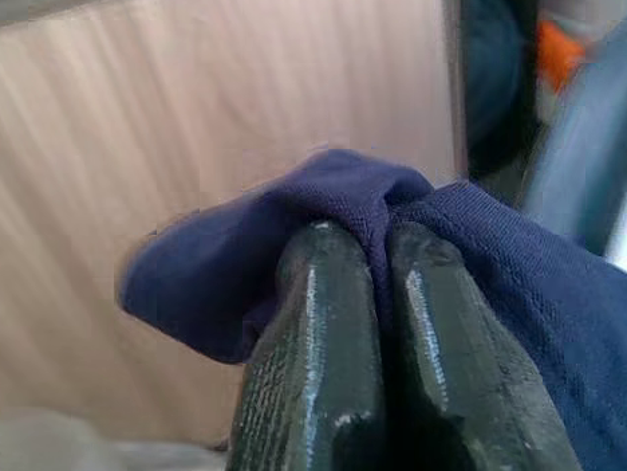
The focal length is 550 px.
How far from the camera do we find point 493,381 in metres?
0.060

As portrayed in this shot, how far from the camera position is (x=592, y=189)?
242 mm

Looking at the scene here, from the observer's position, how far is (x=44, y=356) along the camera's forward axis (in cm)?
65.2

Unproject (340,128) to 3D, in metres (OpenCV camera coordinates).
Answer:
(0.029, -0.113, 0.559)

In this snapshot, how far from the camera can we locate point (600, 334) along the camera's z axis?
98 millimetres

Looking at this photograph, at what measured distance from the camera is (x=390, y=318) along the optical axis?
78mm

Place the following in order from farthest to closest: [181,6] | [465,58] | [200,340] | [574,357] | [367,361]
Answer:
[465,58] > [181,6] > [200,340] > [574,357] > [367,361]

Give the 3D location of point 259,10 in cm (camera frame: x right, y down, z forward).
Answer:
(-4.8, -20.0, 47.2)

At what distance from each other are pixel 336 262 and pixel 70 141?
0.499m

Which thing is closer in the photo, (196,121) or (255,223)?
(255,223)

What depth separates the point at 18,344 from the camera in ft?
2.083

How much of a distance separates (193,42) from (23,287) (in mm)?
327

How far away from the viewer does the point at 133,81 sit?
48.8 centimetres

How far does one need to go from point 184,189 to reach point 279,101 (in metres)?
0.135

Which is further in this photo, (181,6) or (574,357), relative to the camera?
(181,6)

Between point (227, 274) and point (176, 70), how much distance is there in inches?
16.57

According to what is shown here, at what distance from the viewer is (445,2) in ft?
1.664

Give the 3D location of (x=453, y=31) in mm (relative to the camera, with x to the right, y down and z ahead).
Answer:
(140, -204, 527)

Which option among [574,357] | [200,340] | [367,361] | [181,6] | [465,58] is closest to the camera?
[367,361]

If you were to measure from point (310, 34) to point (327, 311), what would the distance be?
18.51 inches

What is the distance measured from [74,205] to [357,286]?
0.537 metres

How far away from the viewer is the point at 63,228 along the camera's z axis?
0.561m

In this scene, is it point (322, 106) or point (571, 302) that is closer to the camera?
point (571, 302)
